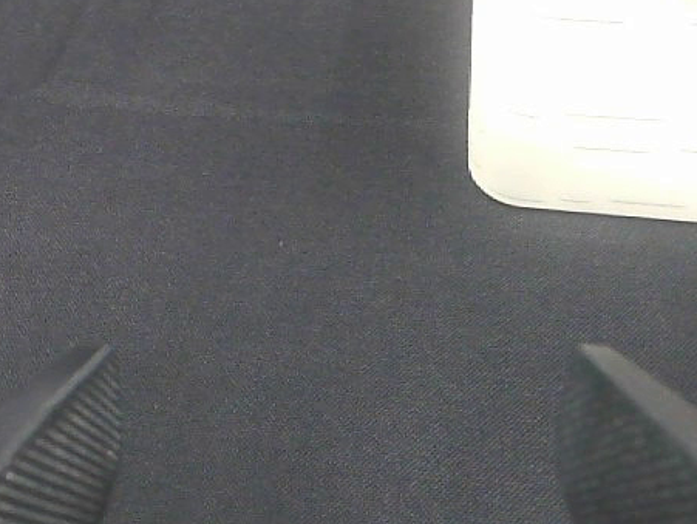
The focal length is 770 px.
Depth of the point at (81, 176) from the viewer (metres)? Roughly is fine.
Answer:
0.45 metres
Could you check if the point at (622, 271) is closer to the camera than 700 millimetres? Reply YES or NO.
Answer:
YES
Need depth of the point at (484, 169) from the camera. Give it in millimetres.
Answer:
432 millimetres
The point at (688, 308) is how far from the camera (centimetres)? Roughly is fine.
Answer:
40 centimetres
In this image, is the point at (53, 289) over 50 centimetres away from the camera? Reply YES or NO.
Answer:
NO
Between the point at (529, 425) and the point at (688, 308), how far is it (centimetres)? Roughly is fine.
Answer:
11 centimetres
